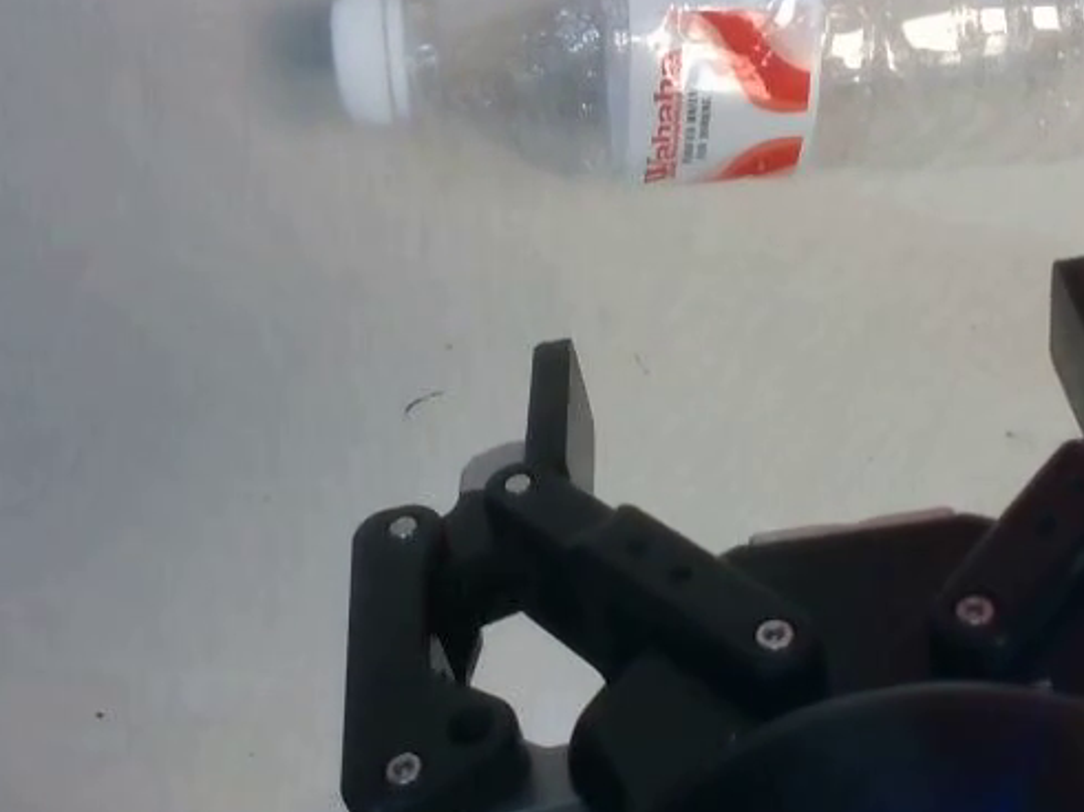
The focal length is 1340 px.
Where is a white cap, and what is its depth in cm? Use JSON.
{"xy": [374, 56], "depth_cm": 33.9}
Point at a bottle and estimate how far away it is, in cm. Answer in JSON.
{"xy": [802, 62], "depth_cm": 33.6}
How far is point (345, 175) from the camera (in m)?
0.408
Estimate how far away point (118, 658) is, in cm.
54.2
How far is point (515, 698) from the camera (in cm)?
59.0
